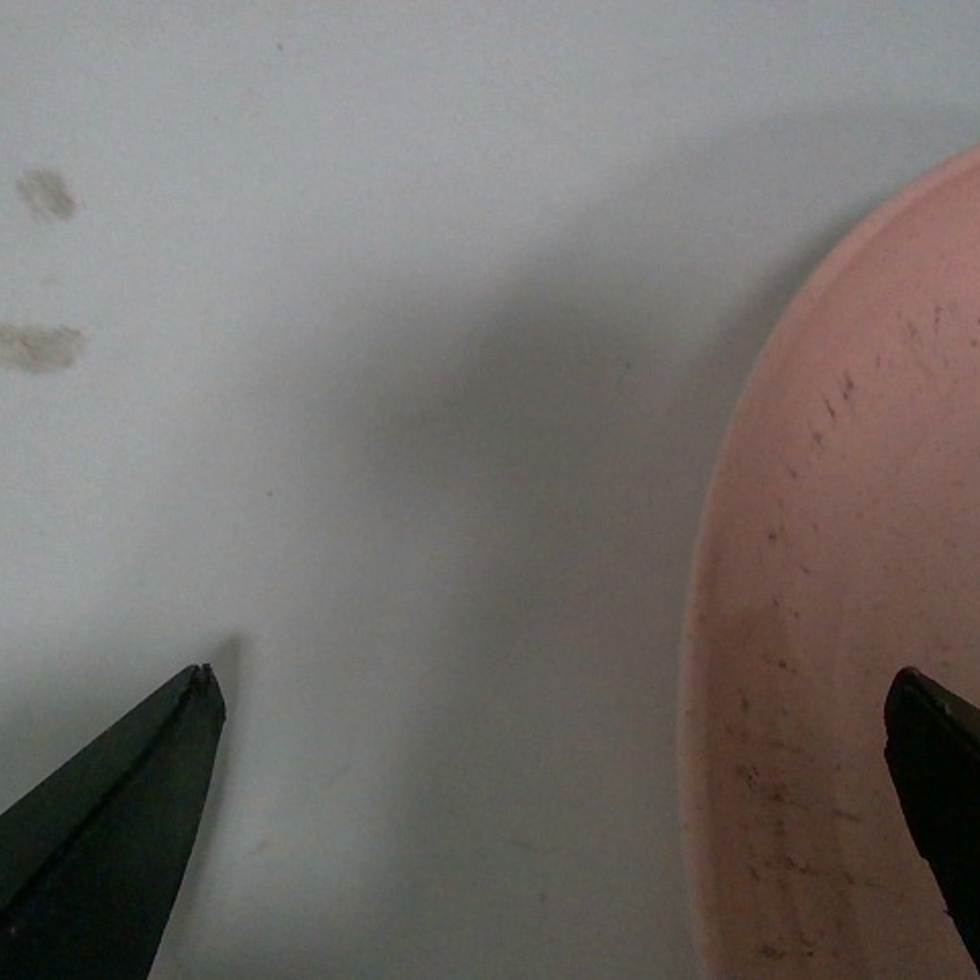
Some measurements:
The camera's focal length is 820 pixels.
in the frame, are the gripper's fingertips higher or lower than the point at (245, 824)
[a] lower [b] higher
b
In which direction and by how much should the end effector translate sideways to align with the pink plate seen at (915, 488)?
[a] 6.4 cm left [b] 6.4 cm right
b
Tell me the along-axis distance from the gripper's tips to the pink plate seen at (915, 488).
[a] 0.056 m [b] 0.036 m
b
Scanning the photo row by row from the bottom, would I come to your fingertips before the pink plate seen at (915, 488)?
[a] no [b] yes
b
